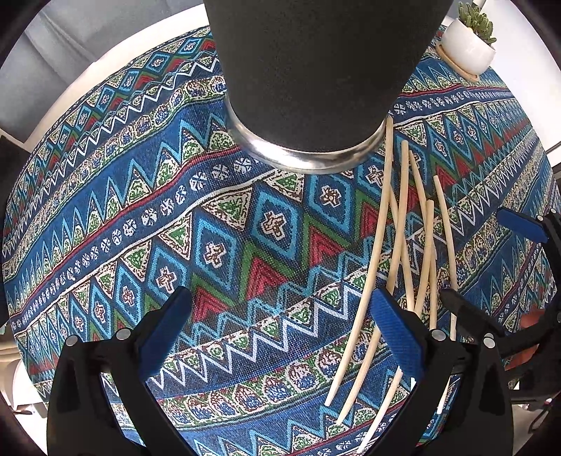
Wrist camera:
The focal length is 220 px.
> Where along the depth axis is the spot at x=251, y=246, counting from the camera? Tell me briefly.
11.7 centimetres or so.
> Where along the depth axis is the spot at x=433, y=214, counting from the camera? Tell me briefly.
11.2 centimetres or so.
> Where along the depth axis is the spot at x=344, y=357, counting from the camera? Tell me briefly.
10.5 centimetres or so.
